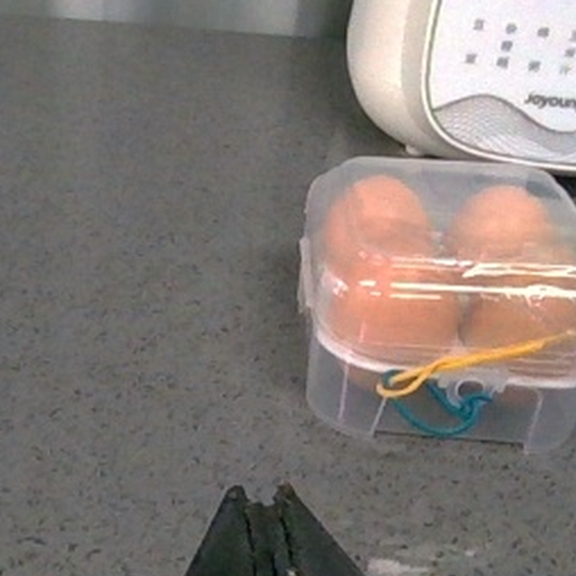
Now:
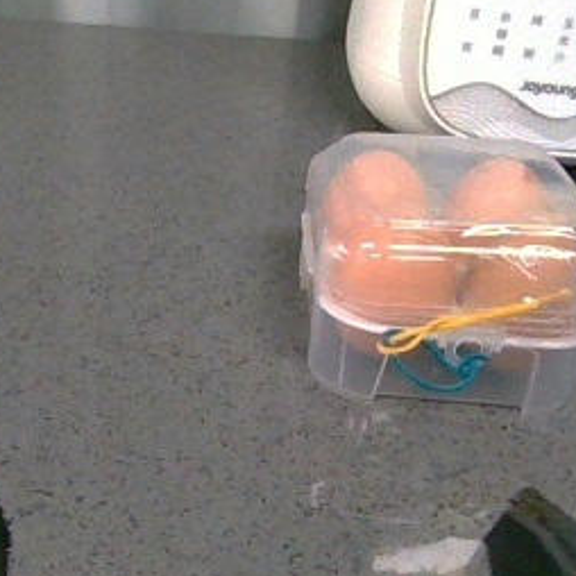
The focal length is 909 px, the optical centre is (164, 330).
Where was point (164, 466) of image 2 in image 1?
[158, 510]
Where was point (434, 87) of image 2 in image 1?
[436, 98]
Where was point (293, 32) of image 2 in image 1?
[293, 29]
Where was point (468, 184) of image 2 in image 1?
[471, 214]
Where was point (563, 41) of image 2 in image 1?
[569, 54]
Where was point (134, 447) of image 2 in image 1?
[128, 490]
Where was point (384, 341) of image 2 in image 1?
[384, 382]
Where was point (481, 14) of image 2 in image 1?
[486, 25]
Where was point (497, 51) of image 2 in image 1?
[502, 62]
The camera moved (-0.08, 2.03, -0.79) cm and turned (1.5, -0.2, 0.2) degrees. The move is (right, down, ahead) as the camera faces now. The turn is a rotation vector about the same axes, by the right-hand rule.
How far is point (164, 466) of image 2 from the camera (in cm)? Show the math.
Same point in image 1: (158, 510)
Lens distortion: small
Corrected for the turn = (158, 510) rotated by (-1.5, 0.2, -0.2) degrees = (162, 535)
Parallax in y = 535 - 466 = 69 px
Pixels from centre = 535 - 330 = 205 px
Depth = (focal length · move down - pixels from centre · move ahead) / parallax = (909 · 2.03 - 205 · (-0.79)) / 69 = (1845.27 - (-161.95)) / 69 = 2007.22 / 69 = 29.1 cm
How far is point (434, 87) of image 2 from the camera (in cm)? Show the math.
Same point in image 1: (436, 98)
Lens distortion: small
Corrected for the turn = (436, 98) rotated by (-1.5, 0.2, -0.2) degrees = (437, 122)
Parallax in y = 122 - 87 = 35 px
Pixels from centre = 122 - 330 = -208 px
Depth = (focal length · move down - pixels from centre · move ahead) / parallax = (909 · 2.03 - (-208) · (-0.79)) / 35 = (1845.27 - 164.32) / 35 = 1680.95 / 35 = 48.0 cm
